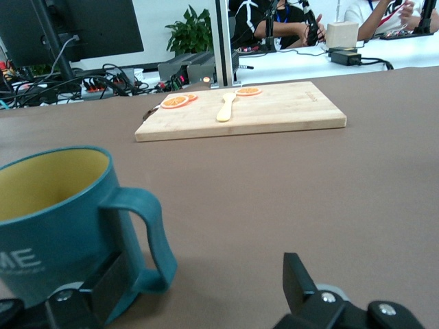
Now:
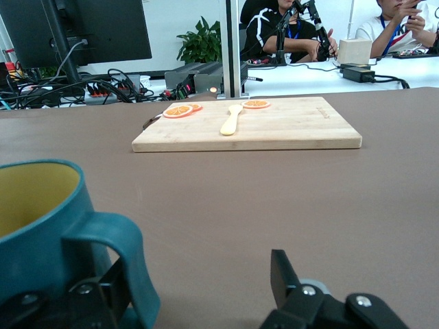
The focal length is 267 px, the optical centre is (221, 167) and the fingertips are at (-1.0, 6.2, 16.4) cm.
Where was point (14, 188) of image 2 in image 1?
[51, 172]
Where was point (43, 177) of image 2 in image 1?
[76, 161]
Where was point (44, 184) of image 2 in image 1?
[76, 168]
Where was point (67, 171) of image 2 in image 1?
[96, 154]
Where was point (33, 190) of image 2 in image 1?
[66, 173]
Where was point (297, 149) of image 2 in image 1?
[288, 130]
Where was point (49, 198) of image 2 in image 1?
[82, 178]
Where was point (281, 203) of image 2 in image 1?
[276, 180]
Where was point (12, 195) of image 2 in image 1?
[49, 177]
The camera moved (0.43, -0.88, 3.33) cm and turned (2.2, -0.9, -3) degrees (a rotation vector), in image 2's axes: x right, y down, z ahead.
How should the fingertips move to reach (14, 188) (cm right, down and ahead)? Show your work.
In image 1: (51, 172)
Lens distortion: small
Corrected for the turn = (51, 172) rotated by (-2.2, 0.9, 3) degrees = (56, 173)
Shift in x = 56 - 14 = 42 px
Pixels from centre = 56 - 221 = -165 px
Depth = (focal length * move right - pixels from centre * move ahead) / shift = (267 * 0.43 - (-165) * 3.33) / 42 = (114.81 - (-549.45)) / 42 = 664.26 / 42 = 15.8 cm
Right of the camera ~ -12.4 cm
Down from the camera ~ 1.3 cm
From the fingertips = (right, down, depth) - fingertips = (-12.4, 1.3, 15.8) - (-1.0, 6.2, 16.4) = (-11.4, -4.9, -0.6) cm
Is that point where the fingertips would close? no
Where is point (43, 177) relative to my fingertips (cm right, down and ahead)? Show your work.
In image 1: (76, 161)
Lens distortion: small
Corrected for the turn = (76, 161) rotated by (-2.2, 0.9, 3) degrees = (82, 164)
Shift in x = 82 - 43 = 39 px
Pixels from centre = 82 - 221 = -139 px
Depth = (focal length * move right - pixels from centre * move ahead) / shift = (267 * 0.43 - (-139) * 3.33) / 39 = (114.81 - (-462.87)) / 39 = 577.68 / 39 = 14.8 cm
Right of the camera = (x - centre x) * depth / focal length = (43 - 221) * 14.8 / 267 = -9.9 cm
Down from the camera = (y - centre y) * depth / focal length = (177 - 167) * 14.8 / 267 = 0.6 cm
From the fingertips = (right, down, depth) - fingertips = (-9.9, 0.6, 14.8) - (-1.0, 6.2, 16.4) = (-8.9, -5.6, -1.6) cm
Is that point where the fingertips would close? no
